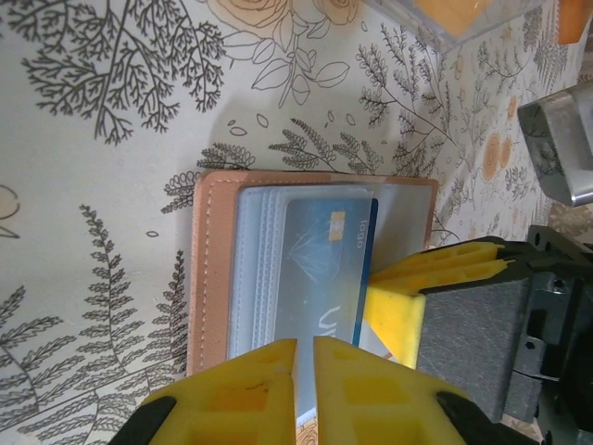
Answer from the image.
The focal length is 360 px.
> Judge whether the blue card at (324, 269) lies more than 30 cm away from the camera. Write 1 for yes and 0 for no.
0
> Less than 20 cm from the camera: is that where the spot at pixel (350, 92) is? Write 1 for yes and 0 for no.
1
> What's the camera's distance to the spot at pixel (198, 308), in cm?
10.5 cm, roughly.
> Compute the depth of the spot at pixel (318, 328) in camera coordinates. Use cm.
Looks like 14.0 cm.
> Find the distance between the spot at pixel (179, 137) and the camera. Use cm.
I'd say 9.7 cm.
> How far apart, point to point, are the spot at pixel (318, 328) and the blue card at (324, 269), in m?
Just about 0.024 m.
